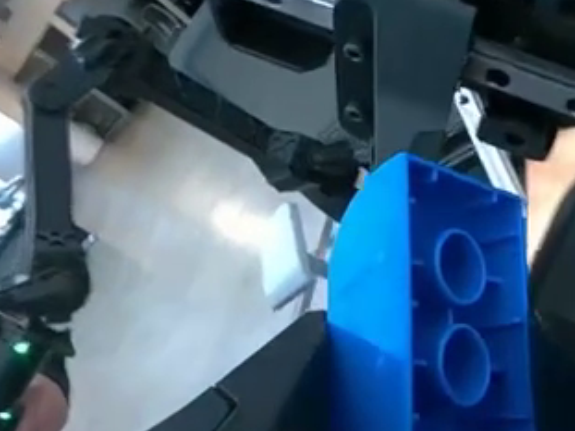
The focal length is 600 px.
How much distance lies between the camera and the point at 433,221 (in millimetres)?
100

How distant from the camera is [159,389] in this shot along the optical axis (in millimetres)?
2752

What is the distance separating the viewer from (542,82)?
0.396 ft

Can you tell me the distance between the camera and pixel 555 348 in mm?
82

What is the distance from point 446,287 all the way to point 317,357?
0.024m

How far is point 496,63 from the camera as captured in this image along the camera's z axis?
0.123 meters

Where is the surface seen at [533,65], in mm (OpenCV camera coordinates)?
(52, -32, 121)

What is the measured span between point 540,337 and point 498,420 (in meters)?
0.015

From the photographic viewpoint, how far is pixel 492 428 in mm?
91

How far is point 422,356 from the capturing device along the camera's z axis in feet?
0.298

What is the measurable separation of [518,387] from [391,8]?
7.6 centimetres

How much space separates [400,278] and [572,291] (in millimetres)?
54

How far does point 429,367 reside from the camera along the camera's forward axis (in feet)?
0.296

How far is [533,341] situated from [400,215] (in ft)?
0.098

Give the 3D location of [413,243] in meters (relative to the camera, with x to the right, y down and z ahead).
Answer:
(0.021, 0.005, 0.097)

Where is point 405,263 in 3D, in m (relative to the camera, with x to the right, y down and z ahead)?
(0.019, 0.008, 0.092)

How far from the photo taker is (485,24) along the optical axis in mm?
124
